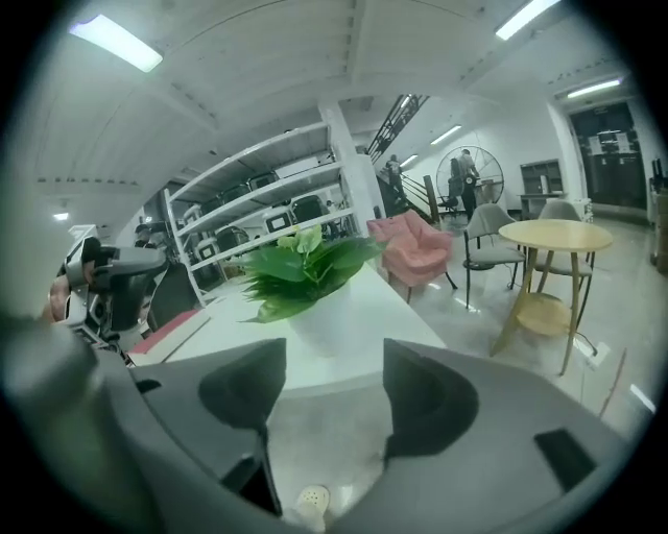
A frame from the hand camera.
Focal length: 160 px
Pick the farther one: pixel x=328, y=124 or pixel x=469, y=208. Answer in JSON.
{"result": "pixel x=469, y=208"}
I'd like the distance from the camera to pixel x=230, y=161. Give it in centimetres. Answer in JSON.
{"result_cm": 115}
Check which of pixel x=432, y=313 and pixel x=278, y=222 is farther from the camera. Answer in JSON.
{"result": "pixel x=278, y=222"}
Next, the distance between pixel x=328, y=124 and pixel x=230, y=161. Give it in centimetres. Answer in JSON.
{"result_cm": 96}
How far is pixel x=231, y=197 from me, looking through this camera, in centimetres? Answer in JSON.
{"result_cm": 135}
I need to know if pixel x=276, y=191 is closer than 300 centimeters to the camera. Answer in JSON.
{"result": true}
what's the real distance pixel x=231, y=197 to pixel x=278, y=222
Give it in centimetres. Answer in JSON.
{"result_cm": 57}
